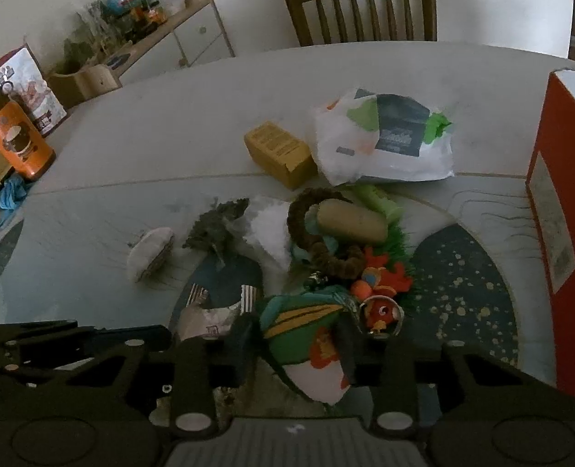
(1) At which pixel can you see a yellow box, and how far away, in inches?
Solution: (280,154), 11.3in
(2) Locate the red keychain toy with one point.
Solution: (383,314)
(3) Give a pixel on a white plastic bag, and its distance along the optical axis in inches.
Solution: (385,140), 9.6in
